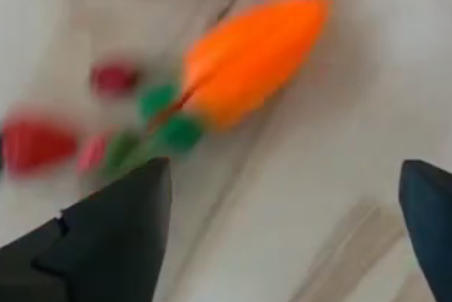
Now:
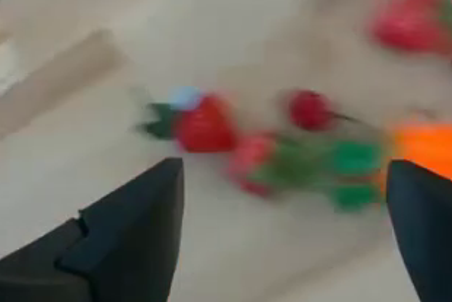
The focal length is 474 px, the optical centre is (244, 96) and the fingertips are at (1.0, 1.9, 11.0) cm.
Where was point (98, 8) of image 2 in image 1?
out of view
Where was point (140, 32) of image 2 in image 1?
out of view
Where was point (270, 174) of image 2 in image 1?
[109, 154]
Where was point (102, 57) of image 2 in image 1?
out of view
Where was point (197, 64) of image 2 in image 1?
[2, 89]
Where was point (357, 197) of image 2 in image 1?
[184, 131]
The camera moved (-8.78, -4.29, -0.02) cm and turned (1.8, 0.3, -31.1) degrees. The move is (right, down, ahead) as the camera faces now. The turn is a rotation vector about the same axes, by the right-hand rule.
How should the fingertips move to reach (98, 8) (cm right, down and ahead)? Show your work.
In image 1: out of view, so can't triangulate
Estimated depth ≈ 25.9 cm
Right of the camera = (x - centre x) · depth / focal length = (98 - 244) · 25.9 / 474 = -8.0 cm
Down from the camera = (y - centre y) · depth / focal length = (8 - 96) · 25.9 / 474 = -4.8 cm
From the fingertips = (right, down, depth) - fingertips = (-8.0, -4.8, 25.9) - (1.0, 1.9, 11.0) = (-9.0, -6.7, 14.9) cm
If I closed now, would that point be between the fingertips? no
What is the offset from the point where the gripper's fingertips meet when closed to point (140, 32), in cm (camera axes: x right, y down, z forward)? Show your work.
In image 1: out of view, so can't triangulate
Estimated depth ≈ 25.7 cm
Right of the camera = (x - centre x) · depth / focal length = (140 - 244) · 25.7 / 474 = -5.6 cm
Down from the camera = (y - centre y) · depth / focal length = (32 - 96) · 25.7 / 474 = -3.5 cm
From the fingertips = (right, down, depth) - fingertips = (-5.6, -3.5, 25.7) - (1.0, 1.9, 11.0) = (-6.6, -5.4, 14.7) cm
If I closed now, would that point be between the fingertips? no
